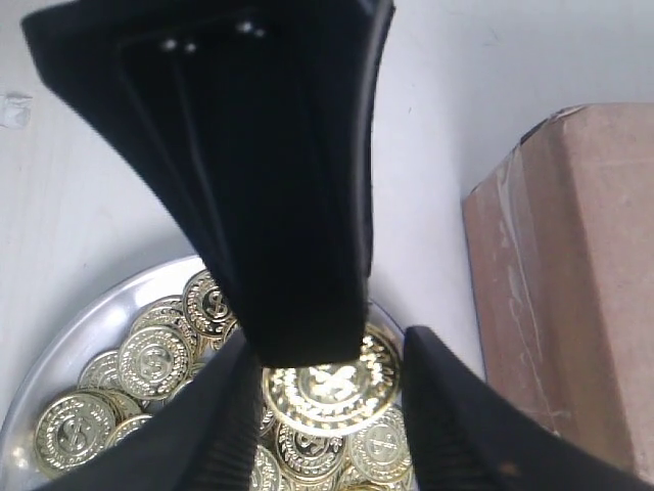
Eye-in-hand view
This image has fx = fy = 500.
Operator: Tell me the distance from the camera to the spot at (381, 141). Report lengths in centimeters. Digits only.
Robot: 29.8
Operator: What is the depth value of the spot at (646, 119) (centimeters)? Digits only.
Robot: 19.8
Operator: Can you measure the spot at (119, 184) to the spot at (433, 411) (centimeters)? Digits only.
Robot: 23.1
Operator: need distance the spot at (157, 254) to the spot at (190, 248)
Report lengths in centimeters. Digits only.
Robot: 1.7
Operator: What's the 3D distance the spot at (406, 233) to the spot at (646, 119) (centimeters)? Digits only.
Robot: 12.6
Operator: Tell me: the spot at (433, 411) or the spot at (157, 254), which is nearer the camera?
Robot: spot at (433, 411)
